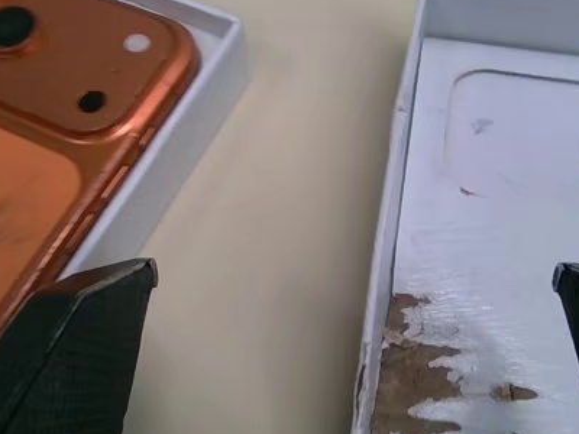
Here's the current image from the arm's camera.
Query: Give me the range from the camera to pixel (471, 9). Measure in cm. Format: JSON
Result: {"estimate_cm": 16.7}
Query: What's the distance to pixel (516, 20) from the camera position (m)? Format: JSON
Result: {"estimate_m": 0.167}
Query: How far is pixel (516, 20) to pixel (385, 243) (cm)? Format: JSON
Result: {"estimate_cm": 8.7}
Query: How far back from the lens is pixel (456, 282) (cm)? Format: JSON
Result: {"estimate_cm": 13.5}
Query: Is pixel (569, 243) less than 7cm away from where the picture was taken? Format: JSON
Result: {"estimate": false}
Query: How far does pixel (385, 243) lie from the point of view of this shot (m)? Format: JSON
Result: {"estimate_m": 0.129}
